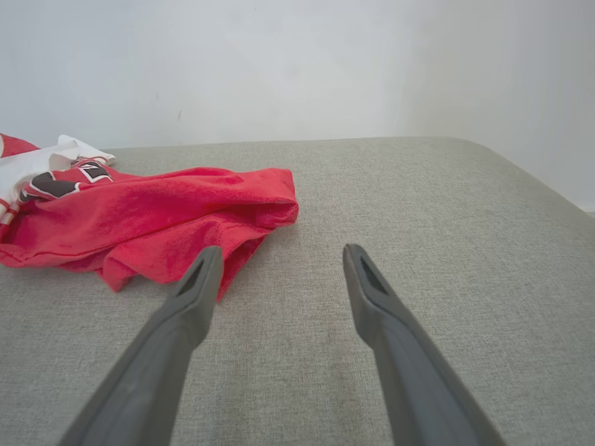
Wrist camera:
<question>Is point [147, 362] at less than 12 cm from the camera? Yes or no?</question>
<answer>Yes</answer>
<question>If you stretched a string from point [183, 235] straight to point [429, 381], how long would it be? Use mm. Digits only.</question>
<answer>155</answer>
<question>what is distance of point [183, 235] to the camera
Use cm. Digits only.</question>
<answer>17.9</answer>
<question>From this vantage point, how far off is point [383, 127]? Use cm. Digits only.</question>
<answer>64.5</answer>
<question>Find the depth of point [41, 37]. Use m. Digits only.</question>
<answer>0.518</answer>
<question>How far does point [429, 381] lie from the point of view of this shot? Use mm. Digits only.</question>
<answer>59</answer>
